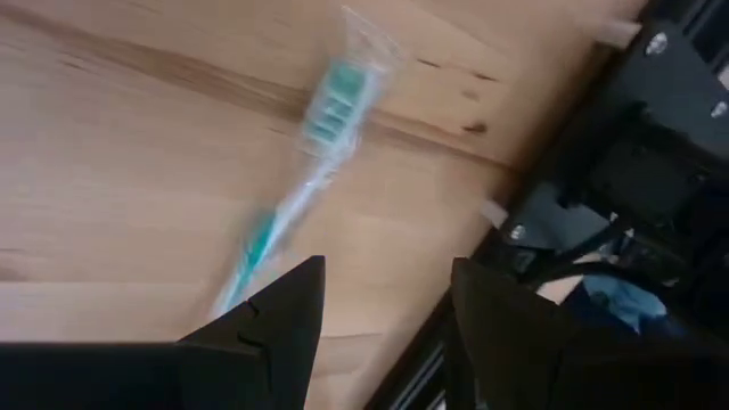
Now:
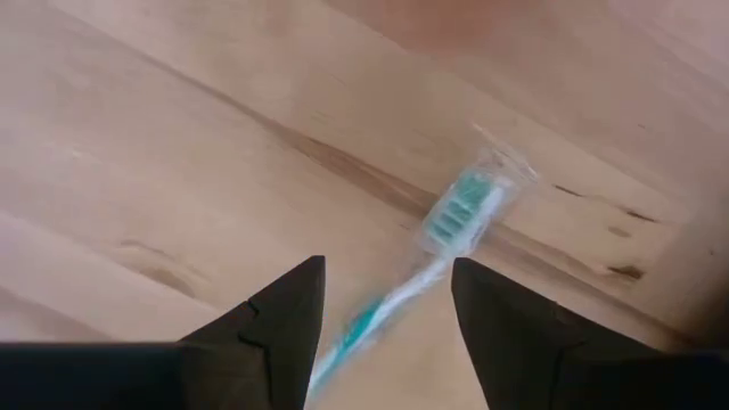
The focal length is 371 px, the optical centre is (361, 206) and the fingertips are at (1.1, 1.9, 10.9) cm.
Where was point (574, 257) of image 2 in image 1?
[433, 125]
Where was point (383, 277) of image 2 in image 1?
[269, 191]
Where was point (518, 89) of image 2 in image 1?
out of view
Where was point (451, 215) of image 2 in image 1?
[331, 113]
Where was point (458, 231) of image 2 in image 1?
[341, 128]
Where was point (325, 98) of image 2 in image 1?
out of view
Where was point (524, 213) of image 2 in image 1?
[396, 94]
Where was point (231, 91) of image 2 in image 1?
out of view
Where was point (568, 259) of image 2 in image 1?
[429, 127]
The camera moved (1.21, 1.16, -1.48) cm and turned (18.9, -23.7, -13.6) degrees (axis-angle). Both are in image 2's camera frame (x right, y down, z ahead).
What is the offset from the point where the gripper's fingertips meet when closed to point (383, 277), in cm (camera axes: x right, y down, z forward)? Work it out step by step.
Match in image 1: (269, 191)
Lens distortion: small
With the camera's turn undone = (269, 191) rotated by (-18.9, 23.7, 13.6) degrees = (415, 313)
Parallax in y = 313 − 277 = 36 px
Pixels from centre = 313 − 206 = 107 px
Depth = (focal length × move down − pixels from centre × move ahead) / parallax = (371 × 1.16 − 107 × (-1.48)) / 36 = (430.36 − (-158.36)) / 36 = 588.72 / 36 = 16.4 cm
Right of the camera = (x − centre x) × depth / focal length = (383 − 361) × 16.4 / 371 = 1.0 cm
Down from the camera = (y − centre y) × depth / focal length = (277 − 206) × 16.4 / 371 = 3.1 cm
From the fingertips = (right, down, depth) − fingertips = (1.0, 3.1, 16.4) − (1.1, 1.9, 10.9) = (-0.1, 1.2, 5.5) cm
If I closed now, would that point be between the fingertips? no
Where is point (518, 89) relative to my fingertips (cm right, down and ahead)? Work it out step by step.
Match in image 1: out of view, so can't triangulate
Depth by eye ≈ 13.7 cm
Right of the camera = (x − centre x) × depth / focal length = (518 − 361) × 13.7 / 371 = 5.8 cm
Down from the camera = (y − centre y) × depth / focal length = (89 − 206) × 13.7 / 371 = -4.3 cm
From the fingertips = (right, down, depth) − fingertips = (5.8, -4.3, 13.7) − (1.1, 1.9, 10.9) = (4.7, -6.2, 2.8) cm
If I closed now, would that point be between the fingertips? no
